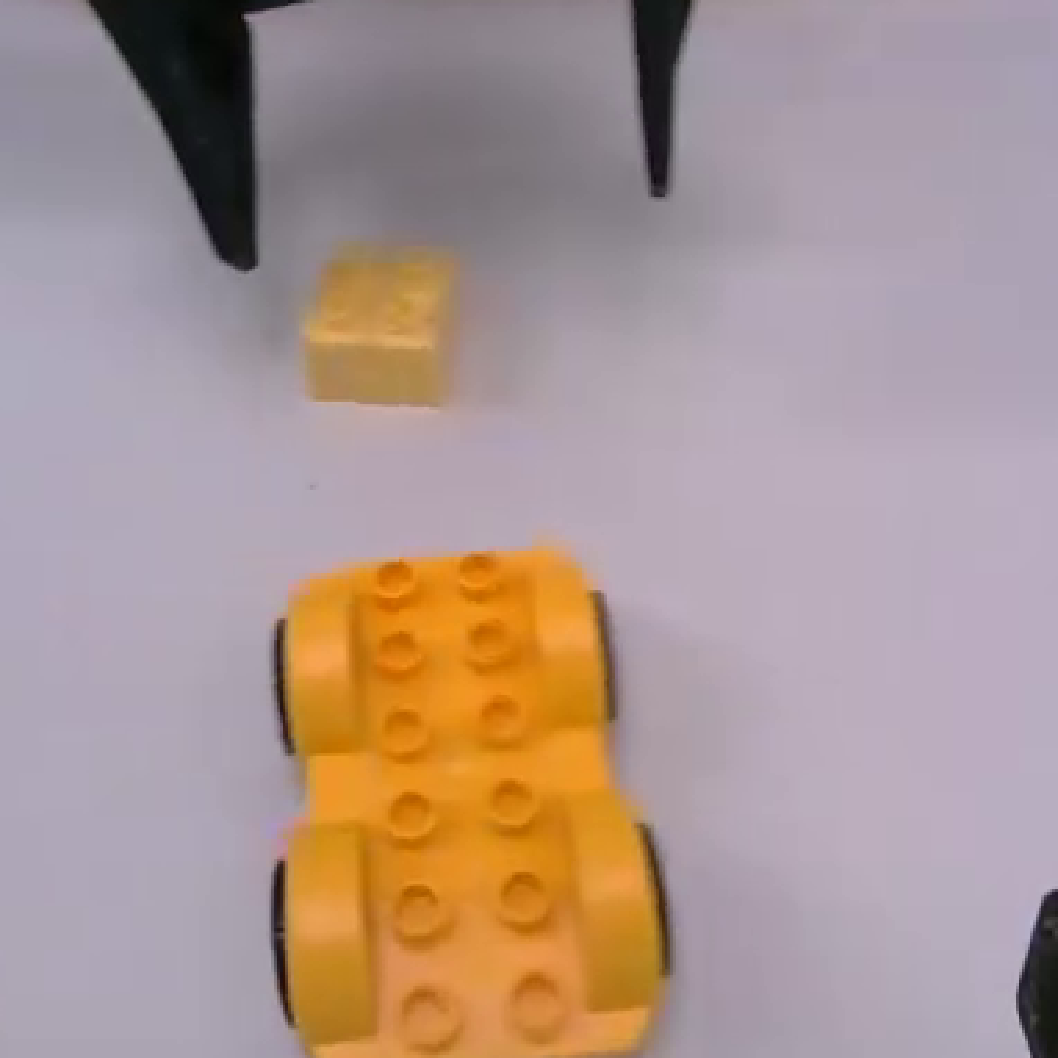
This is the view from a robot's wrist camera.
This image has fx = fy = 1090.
Q: How far from the camera would you say the pale yellow block near <380, 317> is?
A: 26 centimetres
Q: How far from the camera would you say the part-built yellow car is?
A: 17 centimetres
Q: Find the true width of the pale yellow block near <380, 317>.
A: 4 centimetres
